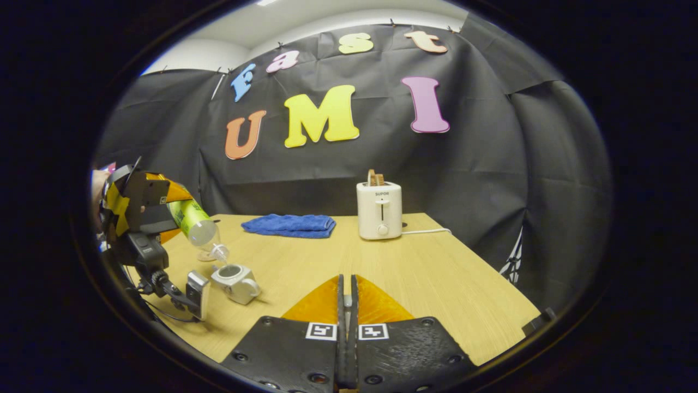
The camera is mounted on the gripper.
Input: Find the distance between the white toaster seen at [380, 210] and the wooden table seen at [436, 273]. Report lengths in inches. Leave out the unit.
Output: 9.4
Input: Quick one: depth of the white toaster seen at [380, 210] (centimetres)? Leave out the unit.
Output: 46.0
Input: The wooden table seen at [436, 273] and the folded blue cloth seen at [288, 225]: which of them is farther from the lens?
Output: folded blue cloth
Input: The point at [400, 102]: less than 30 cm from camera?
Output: No.
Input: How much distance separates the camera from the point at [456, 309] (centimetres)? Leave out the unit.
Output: 16.4
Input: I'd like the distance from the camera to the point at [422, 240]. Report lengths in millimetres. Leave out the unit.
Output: 440
